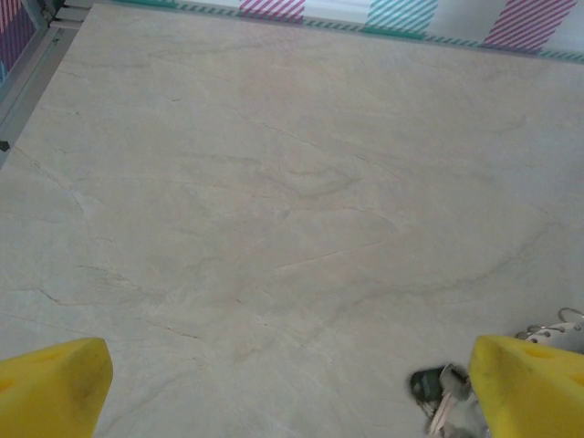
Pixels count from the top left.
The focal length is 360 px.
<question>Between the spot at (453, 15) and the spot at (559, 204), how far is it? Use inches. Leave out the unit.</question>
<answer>11</answer>
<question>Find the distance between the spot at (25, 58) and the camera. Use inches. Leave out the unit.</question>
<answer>17</answer>
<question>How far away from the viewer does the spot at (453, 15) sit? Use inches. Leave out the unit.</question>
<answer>19</answer>
